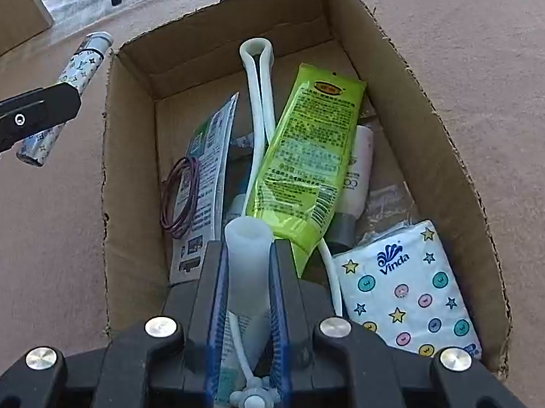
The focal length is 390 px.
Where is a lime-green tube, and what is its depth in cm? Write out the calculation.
Location: (309, 156)
Edge pixels: (265, 152), (344, 184)
Size in the image = sqrt((344 - 265)^2 + (184 - 152)^2) = 85 px
Physical size ≈ 4.3 cm
Depth = focal length * physical size / size in the image = 390 * 4.3 / 85 = 19.7 cm
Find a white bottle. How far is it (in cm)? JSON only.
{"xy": [358, 175], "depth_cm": 21.1}
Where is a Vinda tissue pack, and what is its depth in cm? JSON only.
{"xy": [407, 288], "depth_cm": 15.8}
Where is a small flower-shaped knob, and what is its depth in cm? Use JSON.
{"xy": [257, 403], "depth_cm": 13.5}
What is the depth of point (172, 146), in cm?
28.1
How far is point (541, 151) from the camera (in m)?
0.200
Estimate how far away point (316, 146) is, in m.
0.203
